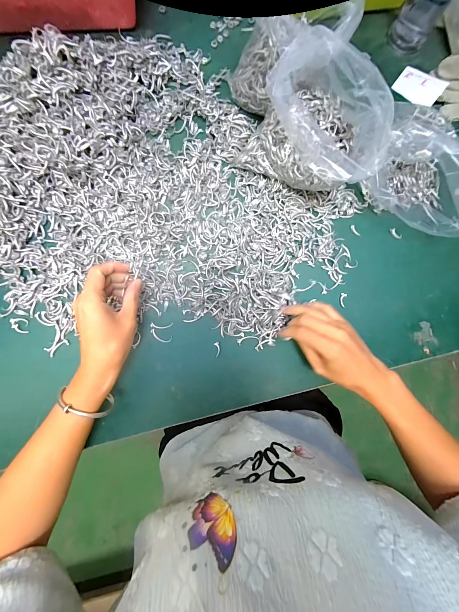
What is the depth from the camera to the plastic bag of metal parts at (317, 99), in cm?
33.7
